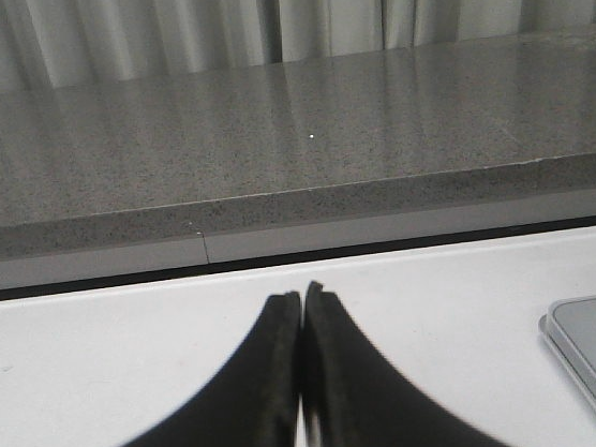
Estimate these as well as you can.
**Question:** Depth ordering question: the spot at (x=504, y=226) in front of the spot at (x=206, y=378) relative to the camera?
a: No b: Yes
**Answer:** a

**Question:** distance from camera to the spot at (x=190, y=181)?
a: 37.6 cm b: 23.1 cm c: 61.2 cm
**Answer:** c

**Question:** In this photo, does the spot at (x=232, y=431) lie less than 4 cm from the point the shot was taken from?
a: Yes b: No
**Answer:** b

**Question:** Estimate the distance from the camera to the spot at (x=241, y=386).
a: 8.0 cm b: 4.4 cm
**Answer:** a

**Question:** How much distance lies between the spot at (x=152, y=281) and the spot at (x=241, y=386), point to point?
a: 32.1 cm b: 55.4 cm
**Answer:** b

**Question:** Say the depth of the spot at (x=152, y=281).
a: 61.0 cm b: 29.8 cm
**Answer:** a

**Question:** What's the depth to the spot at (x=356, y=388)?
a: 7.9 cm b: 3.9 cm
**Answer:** a

